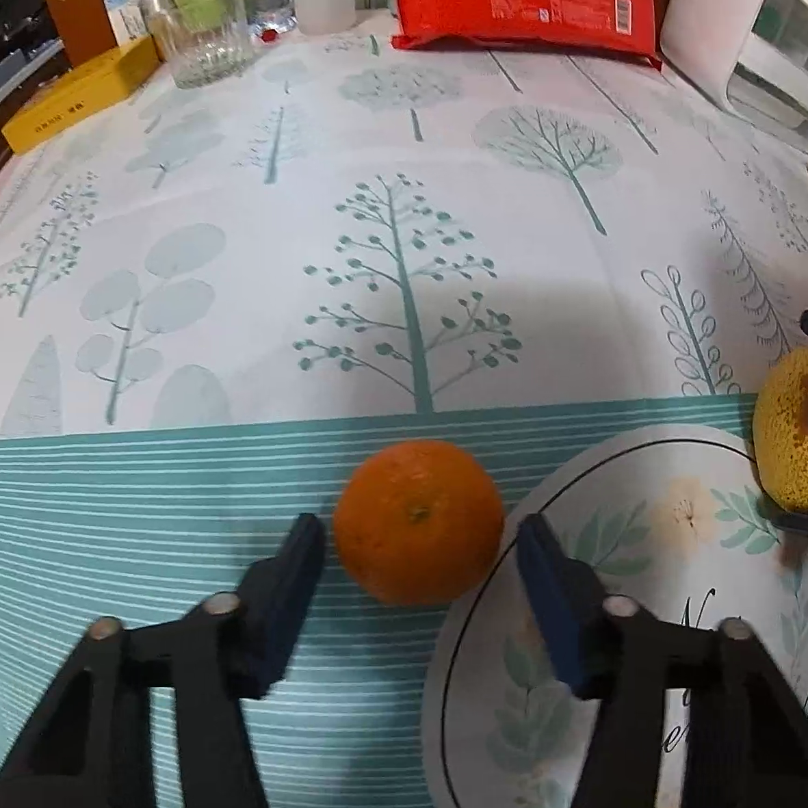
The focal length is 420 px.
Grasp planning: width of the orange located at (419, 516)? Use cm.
4.4 cm.
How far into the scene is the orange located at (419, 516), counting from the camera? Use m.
0.098 m.
